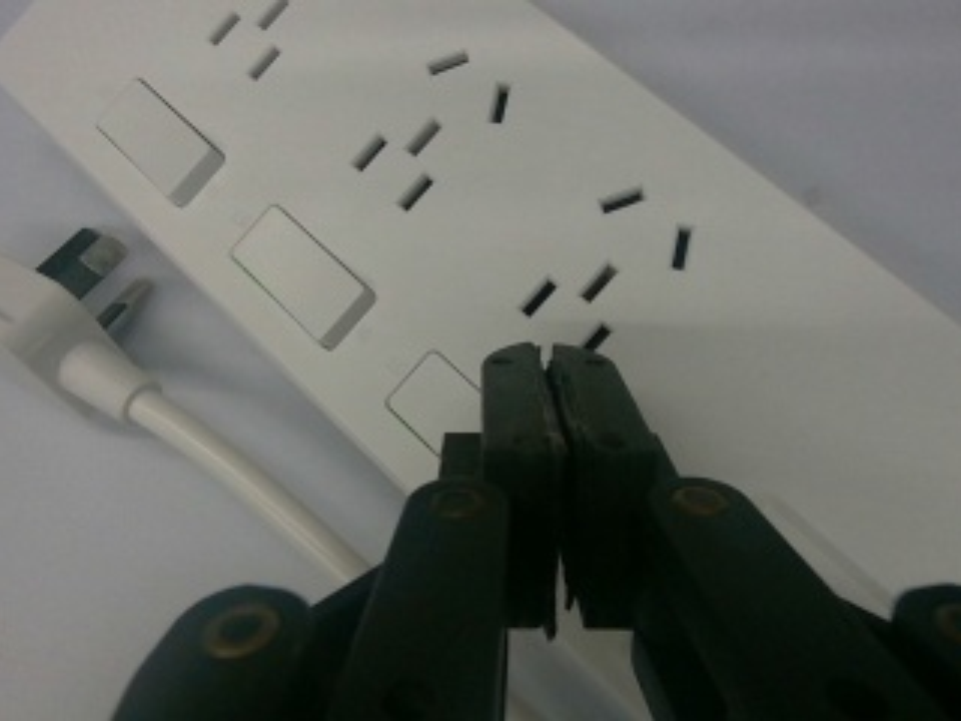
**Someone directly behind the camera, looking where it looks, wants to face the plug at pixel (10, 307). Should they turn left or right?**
left

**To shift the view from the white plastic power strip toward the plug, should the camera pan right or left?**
left

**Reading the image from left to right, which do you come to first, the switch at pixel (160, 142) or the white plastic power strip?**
the switch

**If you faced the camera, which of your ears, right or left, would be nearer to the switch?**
right

